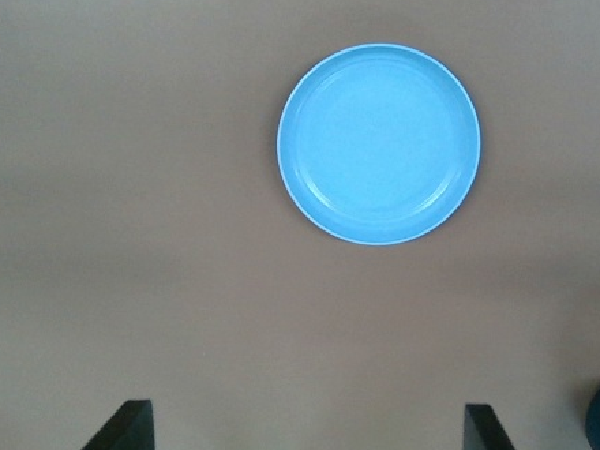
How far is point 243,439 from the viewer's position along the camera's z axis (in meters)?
0.66

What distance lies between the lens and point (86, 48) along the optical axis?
1.754 ft

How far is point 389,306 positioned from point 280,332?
128mm

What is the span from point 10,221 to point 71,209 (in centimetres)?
7.3

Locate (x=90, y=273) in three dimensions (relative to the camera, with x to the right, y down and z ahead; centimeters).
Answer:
(-23.3, 5.4, 61.2)

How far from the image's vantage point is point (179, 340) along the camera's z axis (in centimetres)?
62.7

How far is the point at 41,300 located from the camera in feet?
2.07

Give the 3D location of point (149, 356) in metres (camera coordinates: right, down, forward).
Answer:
(-0.176, 0.155, 0.638)

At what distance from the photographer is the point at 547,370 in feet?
1.92

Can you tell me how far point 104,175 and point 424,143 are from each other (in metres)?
0.33

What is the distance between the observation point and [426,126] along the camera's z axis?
508mm

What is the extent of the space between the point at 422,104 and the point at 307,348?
0.30 metres

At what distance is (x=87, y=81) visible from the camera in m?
0.54

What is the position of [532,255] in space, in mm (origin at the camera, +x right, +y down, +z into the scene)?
(249, 33, 544)

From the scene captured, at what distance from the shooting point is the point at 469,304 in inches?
22.44

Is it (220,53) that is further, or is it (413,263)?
(413,263)

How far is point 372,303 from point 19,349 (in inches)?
16.67

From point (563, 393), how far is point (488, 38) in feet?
1.35

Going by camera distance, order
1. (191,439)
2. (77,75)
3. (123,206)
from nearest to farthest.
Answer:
(77,75), (123,206), (191,439)

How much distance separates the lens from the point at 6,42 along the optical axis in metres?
0.54

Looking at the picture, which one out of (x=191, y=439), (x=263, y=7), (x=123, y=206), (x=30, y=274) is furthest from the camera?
(x=191, y=439)

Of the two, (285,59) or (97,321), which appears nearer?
(285,59)
